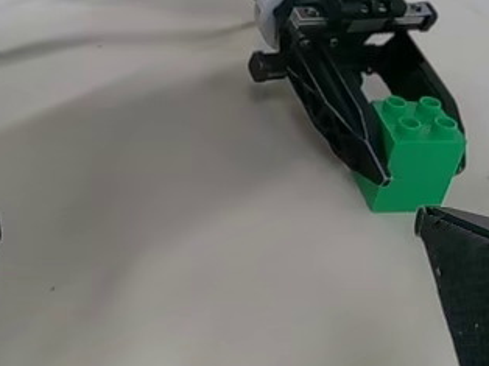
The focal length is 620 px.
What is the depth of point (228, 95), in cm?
33.9
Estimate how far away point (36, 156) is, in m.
0.289
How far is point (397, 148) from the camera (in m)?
0.244
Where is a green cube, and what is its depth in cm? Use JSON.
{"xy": [425, 139], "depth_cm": 24.5}
